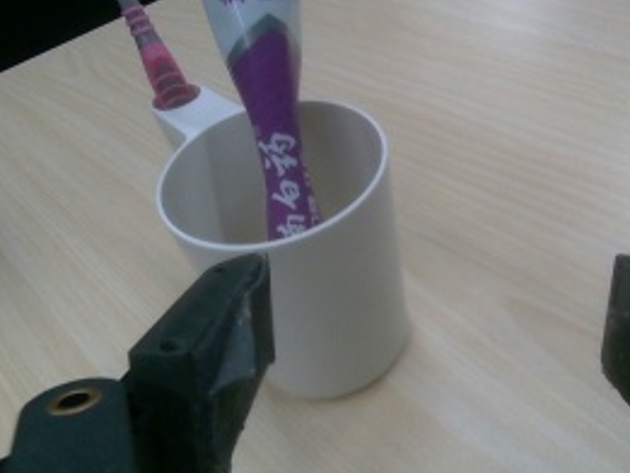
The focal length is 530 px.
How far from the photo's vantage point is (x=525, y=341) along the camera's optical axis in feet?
0.703

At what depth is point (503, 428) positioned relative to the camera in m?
0.192

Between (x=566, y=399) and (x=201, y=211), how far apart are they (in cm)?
15.7

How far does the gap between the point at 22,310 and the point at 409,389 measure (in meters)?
0.214

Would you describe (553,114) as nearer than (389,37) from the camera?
Yes

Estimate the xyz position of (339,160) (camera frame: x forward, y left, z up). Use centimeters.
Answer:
(20.6, -1.0, 2.9)

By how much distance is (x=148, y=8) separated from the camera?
0.583 m

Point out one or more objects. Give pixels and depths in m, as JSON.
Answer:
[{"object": "purple tube", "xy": [271, 117], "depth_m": 0.166}, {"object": "round white cup", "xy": [327, 276], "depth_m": 0.161}]

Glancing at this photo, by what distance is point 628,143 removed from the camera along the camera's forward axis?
0.931 feet

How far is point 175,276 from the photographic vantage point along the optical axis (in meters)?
0.292

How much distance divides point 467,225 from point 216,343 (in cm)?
21.6

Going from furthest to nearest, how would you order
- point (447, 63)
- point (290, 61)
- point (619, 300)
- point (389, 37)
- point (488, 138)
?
point (389, 37) → point (447, 63) → point (488, 138) → point (290, 61) → point (619, 300)

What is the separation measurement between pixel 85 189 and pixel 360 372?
24.7 cm

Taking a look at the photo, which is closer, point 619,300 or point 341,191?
point 619,300

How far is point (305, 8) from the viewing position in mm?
505

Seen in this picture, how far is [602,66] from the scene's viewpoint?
343 millimetres

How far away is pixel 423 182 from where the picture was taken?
0.985 ft

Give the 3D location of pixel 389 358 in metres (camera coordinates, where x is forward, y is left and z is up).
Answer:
(0.215, -0.031, -0.051)
